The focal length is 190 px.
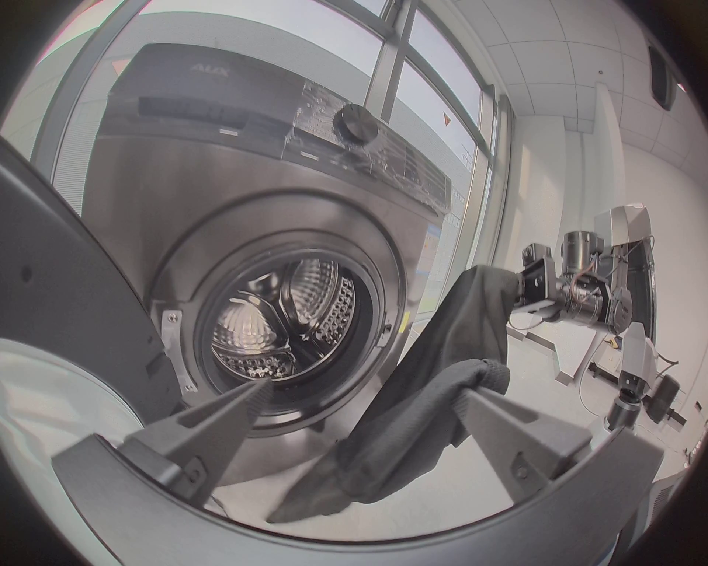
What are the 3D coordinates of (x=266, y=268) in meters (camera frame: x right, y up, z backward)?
(-0.106, 0.016, -0.221)

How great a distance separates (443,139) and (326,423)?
6.284 feet

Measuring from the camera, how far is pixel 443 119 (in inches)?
47.06

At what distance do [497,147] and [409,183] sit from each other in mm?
2433

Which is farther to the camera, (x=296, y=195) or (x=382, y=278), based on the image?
(x=382, y=278)

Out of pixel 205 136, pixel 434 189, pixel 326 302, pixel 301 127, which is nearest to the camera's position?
pixel 205 136

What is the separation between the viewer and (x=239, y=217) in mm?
185

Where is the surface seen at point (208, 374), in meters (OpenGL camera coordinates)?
(-0.201, -0.128, -0.210)

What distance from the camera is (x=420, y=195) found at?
0.325m

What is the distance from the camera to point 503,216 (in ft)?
5.999

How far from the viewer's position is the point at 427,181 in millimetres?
329

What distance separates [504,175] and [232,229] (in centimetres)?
264.2

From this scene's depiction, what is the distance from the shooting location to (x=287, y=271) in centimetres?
53.8

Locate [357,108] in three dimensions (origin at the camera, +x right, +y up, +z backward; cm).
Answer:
(0.5, 22.9, -20.0)

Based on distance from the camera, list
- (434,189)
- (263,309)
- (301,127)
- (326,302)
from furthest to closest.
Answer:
(326,302) > (263,309) > (434,189) > (301,127)

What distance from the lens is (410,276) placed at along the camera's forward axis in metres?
0.399

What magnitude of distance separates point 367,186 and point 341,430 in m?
0.598

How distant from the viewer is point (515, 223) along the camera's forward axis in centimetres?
175.6

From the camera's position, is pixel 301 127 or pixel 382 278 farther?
pixel 382 278

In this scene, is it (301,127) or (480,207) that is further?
(480,207)

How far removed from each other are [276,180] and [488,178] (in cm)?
241.7

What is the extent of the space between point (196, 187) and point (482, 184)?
2371 millimetres

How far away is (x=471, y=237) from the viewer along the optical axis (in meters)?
1.818
